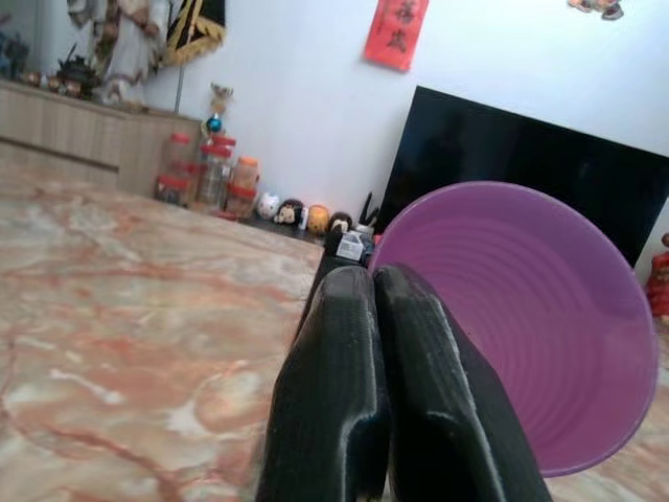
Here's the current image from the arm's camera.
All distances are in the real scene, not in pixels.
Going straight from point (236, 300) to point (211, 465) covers 0.29 m.
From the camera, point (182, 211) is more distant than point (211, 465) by 0.67 m.
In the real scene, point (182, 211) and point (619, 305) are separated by 0.97 m, point to point.
